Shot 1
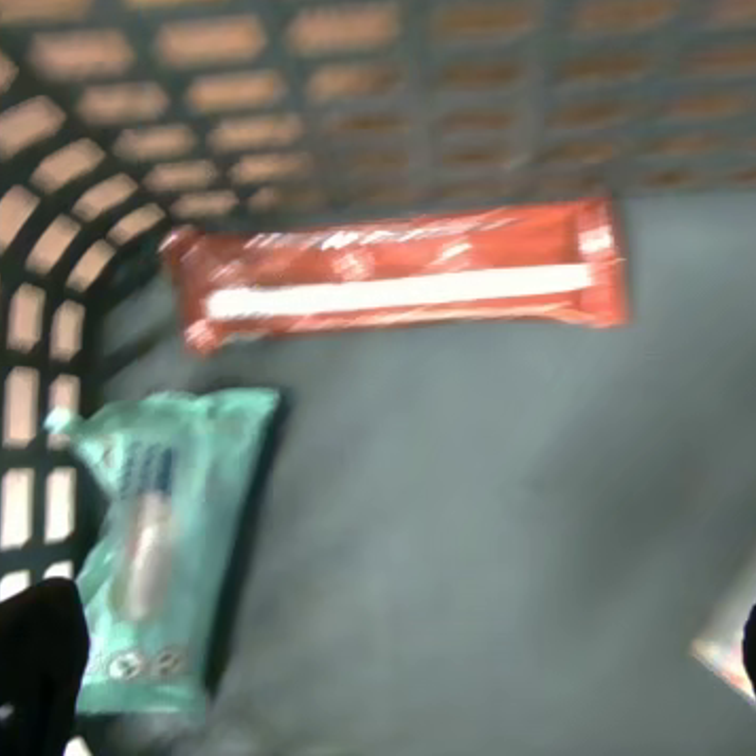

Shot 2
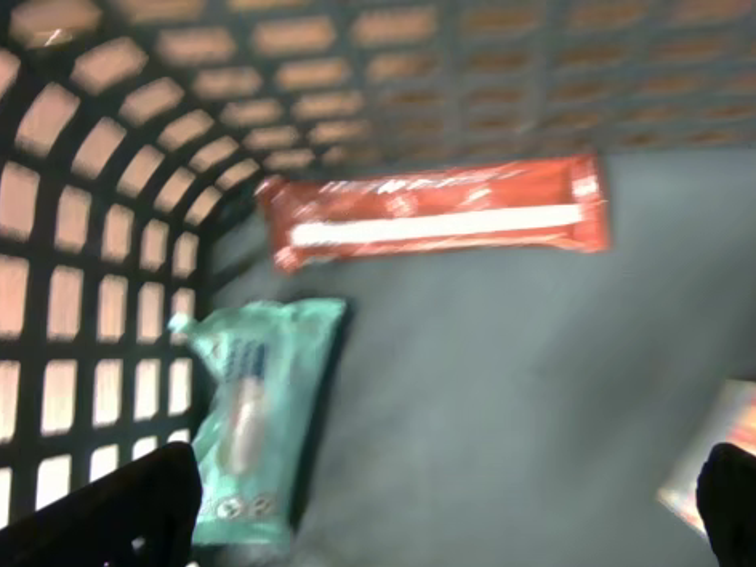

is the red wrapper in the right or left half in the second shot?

right

